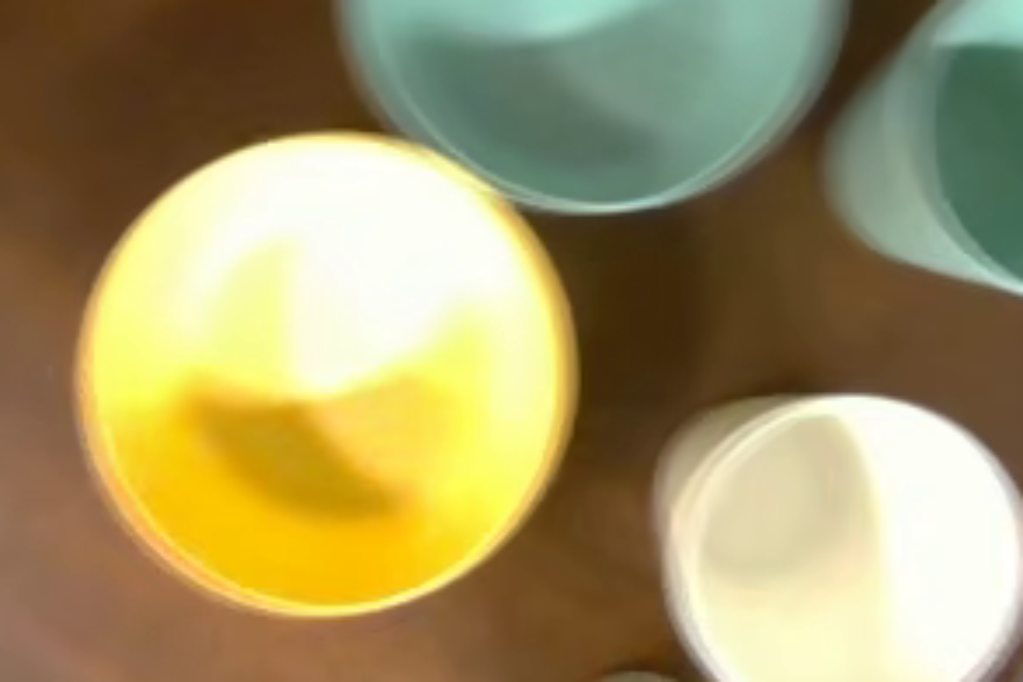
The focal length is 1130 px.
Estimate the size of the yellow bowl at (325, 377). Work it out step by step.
True span ≈ 12.2 cm
Edge pixels: (78, 374), (572, 374)
Span in the image = 572 - 78 = 494 px
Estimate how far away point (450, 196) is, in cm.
28.9
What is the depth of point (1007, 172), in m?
0.325
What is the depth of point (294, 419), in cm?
32.9
